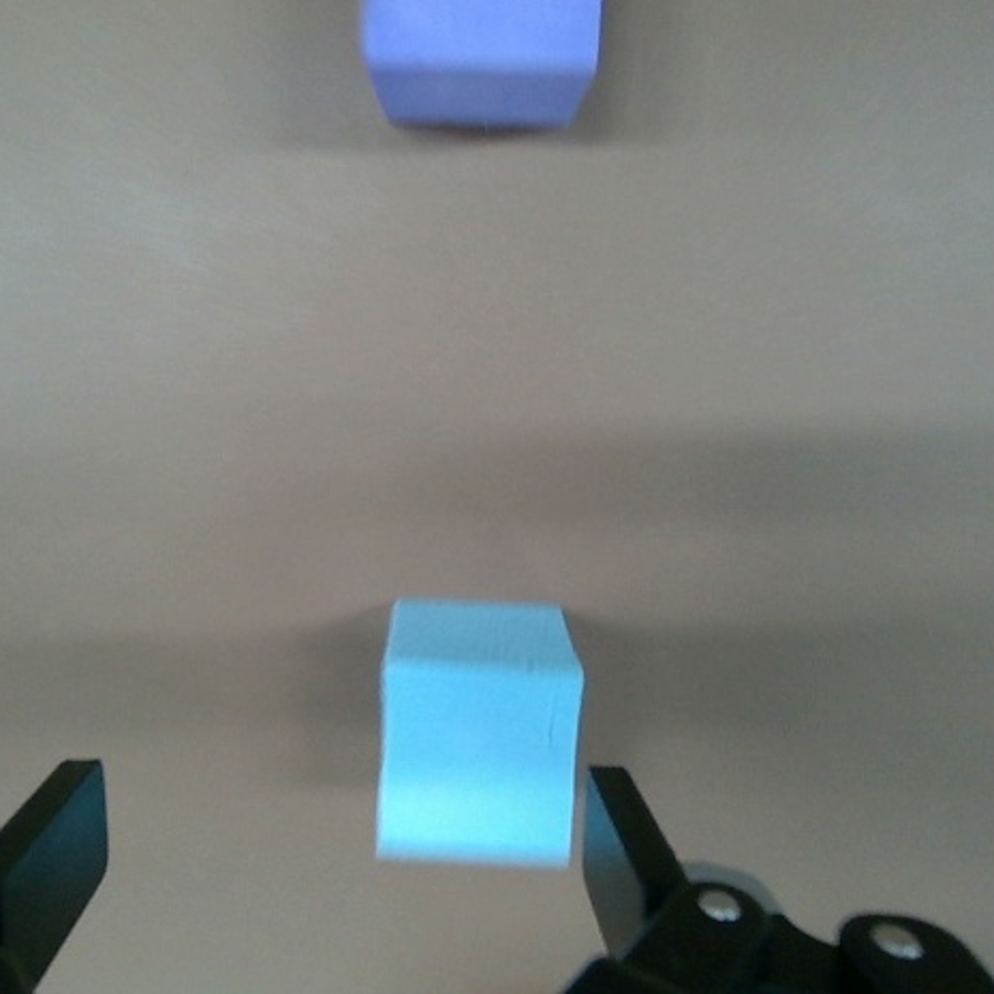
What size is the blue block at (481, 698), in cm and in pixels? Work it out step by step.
Real size ≈ 8.5 cm
Edge pixels: (472, 862), (487, 604)
Size in the image = sqrt((487 - 472)^2 + (862 - 604)^2) = 258 px
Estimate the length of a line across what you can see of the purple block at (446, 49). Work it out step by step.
Real size ≈ 6.1 cm
Edge pixels: (362, 49), (599, 49)
Size in the image = 599 - 362 = 237 px
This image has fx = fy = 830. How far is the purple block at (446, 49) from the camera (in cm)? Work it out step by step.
Depth = focal length * real size / size in the image = 830 * 6.1 / 237 = 21.4 cm
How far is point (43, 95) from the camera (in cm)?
27.4
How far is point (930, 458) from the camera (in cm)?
28.3
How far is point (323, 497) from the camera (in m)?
0.296
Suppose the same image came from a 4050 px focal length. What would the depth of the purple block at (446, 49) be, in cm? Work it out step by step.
Depth = focal length * real size / size in the image = 4050 * 6.1 / 237 = 104.2 cm
